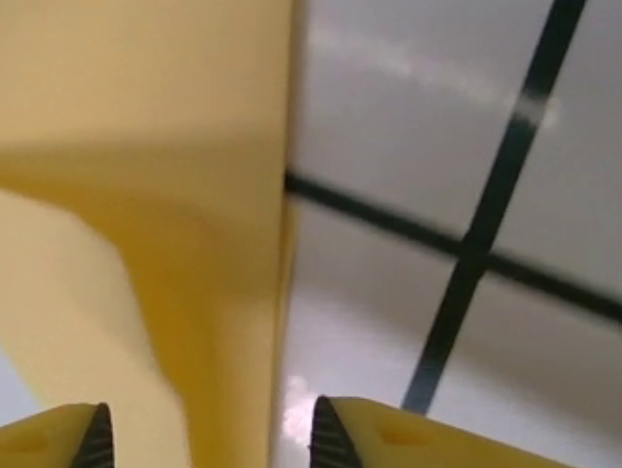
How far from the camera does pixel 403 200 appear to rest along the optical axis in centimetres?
11.3

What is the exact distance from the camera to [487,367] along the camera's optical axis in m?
0.114

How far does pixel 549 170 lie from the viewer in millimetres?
106

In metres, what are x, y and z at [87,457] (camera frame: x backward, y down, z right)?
(-0.086, 0.026, -0.026)

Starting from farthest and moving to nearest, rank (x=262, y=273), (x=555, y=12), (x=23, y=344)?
(x=23, y=344) > (x=262, y=273) > (x=555, y=12)

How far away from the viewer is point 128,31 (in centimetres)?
12.4

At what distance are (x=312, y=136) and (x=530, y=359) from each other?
0.045 meters

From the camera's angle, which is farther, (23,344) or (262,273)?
(23,344)

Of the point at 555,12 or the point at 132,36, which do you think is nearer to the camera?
the point at 555,12

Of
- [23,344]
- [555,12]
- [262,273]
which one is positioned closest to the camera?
[555,12]

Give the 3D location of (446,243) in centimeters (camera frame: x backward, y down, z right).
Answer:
(-11.3, 0.1, 1.9)

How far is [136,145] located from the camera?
12.7 cm

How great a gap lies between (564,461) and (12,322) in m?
0.102

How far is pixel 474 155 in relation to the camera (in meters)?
0.109

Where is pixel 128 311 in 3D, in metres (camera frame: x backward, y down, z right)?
(-0.135, 0.014, -0.034)

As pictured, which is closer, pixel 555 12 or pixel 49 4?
pixel 555 12

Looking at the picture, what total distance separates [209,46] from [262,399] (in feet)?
0.197

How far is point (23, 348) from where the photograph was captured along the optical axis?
14.6 centimetres

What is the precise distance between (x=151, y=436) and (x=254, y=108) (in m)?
0.065

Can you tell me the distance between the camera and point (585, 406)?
11.1 cm

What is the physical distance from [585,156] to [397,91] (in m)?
0.026

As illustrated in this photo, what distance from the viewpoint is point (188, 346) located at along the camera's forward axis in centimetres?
13.2

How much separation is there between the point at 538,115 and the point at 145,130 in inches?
2.48
